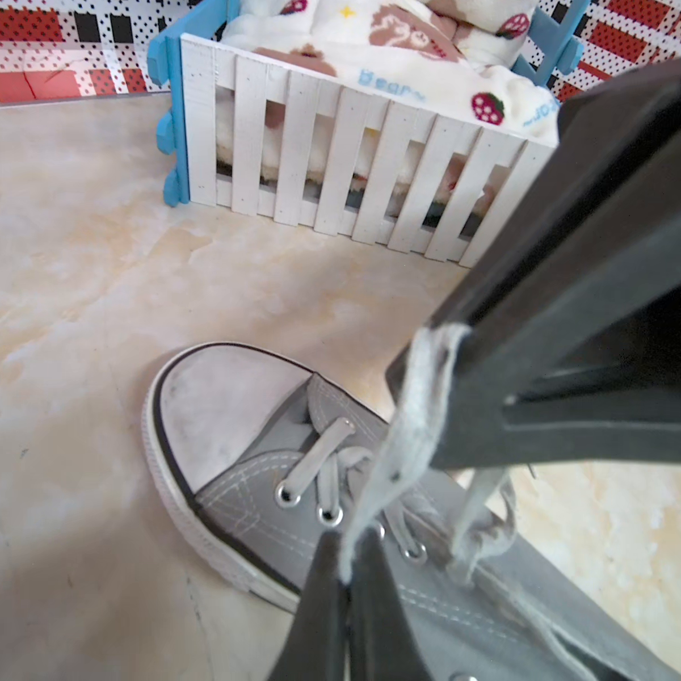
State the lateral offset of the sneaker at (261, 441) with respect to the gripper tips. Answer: 3.2 centimeters to the left
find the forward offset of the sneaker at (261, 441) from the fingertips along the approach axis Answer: about 5.2 centimeters
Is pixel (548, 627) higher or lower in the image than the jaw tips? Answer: lower
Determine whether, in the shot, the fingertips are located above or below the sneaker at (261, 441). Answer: below
